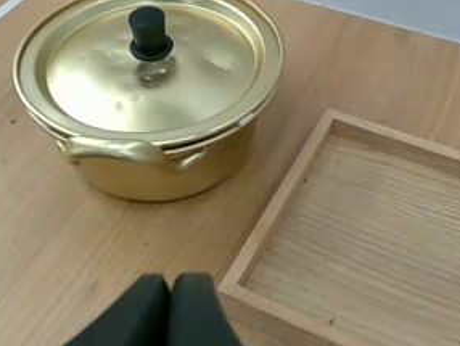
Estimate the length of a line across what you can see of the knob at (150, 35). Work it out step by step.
Actual size: about 3.3 cm
Edge pixels: (147, 5), (153, 59)
Size in the image = sqrt((153 - 147)^2 + (59 - 5)^2) = 54 px
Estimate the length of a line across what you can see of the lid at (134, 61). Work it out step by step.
Actual size: about 16.7 cm
Edge pixels: (16, 61), (280, 61)
Size in the image = 280 - 16 = 264 px
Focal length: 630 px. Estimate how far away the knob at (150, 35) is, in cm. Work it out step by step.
Depth = focal length * actual size / size in the image = 630 * 3.3 / 54 = 38.5 cm
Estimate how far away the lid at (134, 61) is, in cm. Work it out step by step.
Depth = focal length * actual size / size in the image = 630 * 16.7 / 264 = 39.9 cm
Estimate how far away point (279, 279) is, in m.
0.36
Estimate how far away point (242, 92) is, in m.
0.38
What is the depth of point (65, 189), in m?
0.42
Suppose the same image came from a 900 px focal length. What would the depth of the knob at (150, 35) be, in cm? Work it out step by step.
Depth = focal length * actual size / size in the image = 900 * 3.3 / 54 = 55.0 cm
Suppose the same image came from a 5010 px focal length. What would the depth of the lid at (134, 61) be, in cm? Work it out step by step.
Depth = focal length * actual size / size in the image = 5010 * 16.7 / 264 = 316.9 cm
